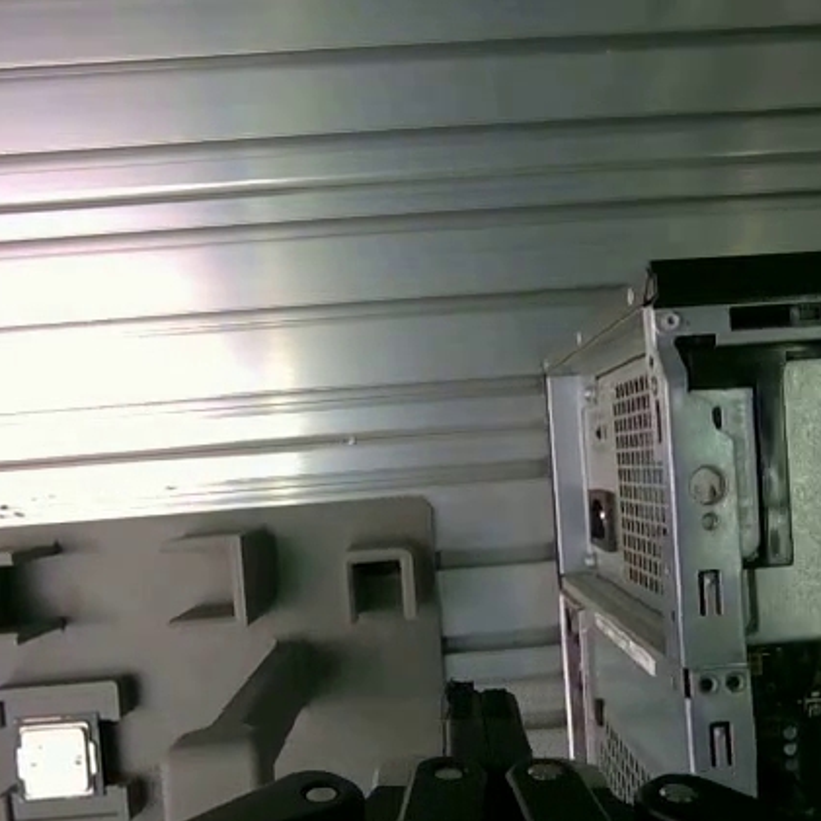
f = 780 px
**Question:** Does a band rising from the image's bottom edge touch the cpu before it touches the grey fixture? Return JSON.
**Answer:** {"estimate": "yes"}

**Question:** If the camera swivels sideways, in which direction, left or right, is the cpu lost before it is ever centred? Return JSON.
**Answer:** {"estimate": "right"}

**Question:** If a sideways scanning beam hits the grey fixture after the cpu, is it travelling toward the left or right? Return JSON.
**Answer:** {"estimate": "right"}

